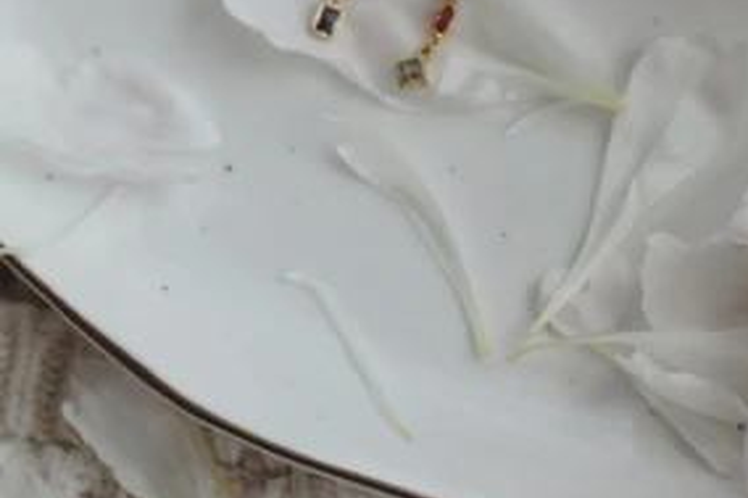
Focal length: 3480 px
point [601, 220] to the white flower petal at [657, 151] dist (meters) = 0.011
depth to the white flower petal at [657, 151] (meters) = 0.431
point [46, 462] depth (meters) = 0.445
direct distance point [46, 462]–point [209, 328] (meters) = 0.035
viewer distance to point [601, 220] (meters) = 0.429
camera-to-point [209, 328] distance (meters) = 0.428
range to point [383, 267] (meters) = 0.431
